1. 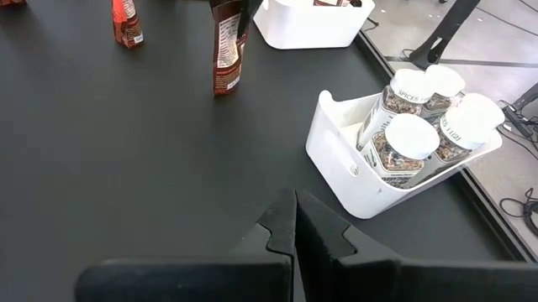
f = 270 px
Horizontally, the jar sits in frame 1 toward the right.
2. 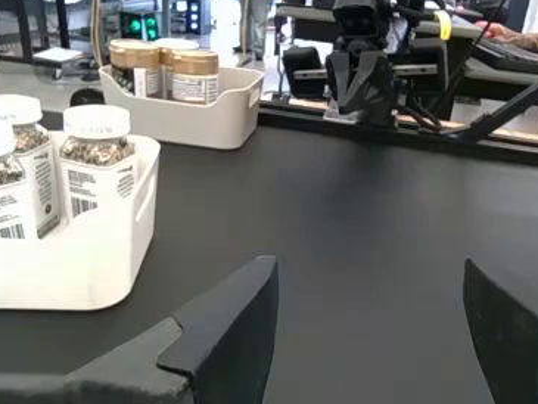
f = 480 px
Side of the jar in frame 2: left.
